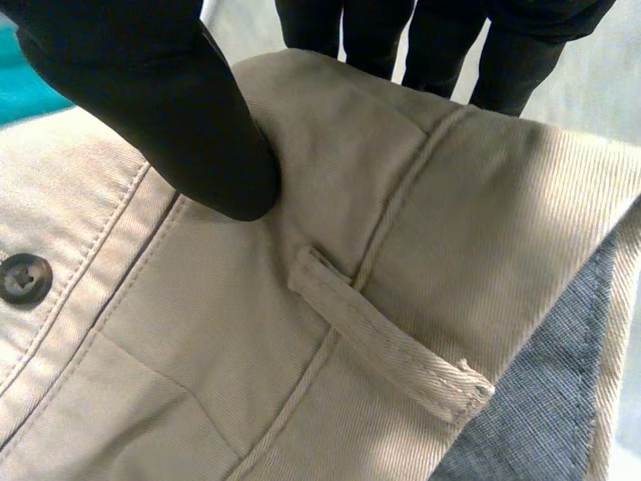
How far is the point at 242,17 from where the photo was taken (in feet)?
2.591

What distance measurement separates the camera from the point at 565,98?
0.538 m

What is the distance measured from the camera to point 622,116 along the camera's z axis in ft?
1.664

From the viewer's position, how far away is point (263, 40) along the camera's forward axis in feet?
2.528

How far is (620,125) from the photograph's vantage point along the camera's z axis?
0.509 metres

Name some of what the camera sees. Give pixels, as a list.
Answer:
- waistband (421, 160)

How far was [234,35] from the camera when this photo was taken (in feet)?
2.639

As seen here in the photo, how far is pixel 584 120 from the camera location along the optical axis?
0.529 metres
